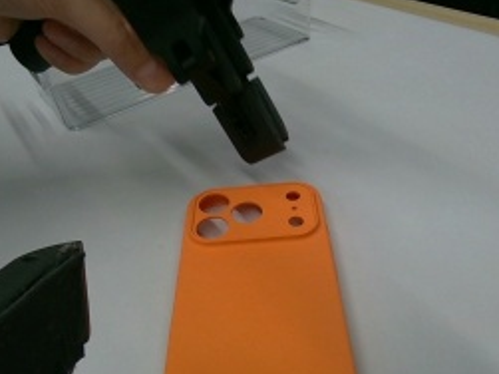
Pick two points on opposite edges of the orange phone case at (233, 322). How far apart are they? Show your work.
Physical size ≈ 7.4 cm
Edges: (171, 322), (344, 322)
Apparent size = 344 − 171 = 173 px
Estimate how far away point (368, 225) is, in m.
0.233
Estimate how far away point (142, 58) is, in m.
0.211
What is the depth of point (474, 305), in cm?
19.1
